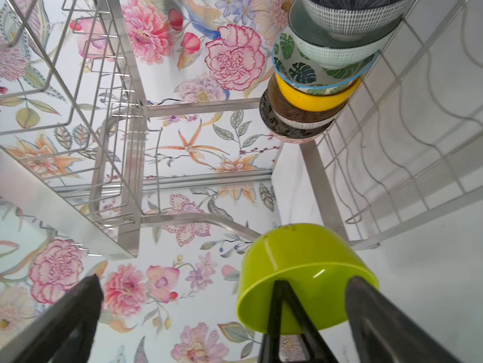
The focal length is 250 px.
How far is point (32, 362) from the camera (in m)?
0.063
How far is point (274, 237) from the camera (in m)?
0.209
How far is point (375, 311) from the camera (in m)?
0.078
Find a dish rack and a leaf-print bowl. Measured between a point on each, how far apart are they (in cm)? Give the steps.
Dish rack: pixel (425, 146), depth ≈ 27.1 cm
Leaf-print bowl: pixel (317, 80), depth ≈ 29.1 cm
Offset across the image ≈ 13.0 cm
Depth offset = 29.1 - 27.1 = 2.0 cm
Straight-line distance = √(offset across the image² + depth offset²) = √(13.0² + 2.0²) = 13.2 cm
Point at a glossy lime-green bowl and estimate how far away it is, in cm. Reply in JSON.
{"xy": [302, 254], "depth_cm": 18.6}
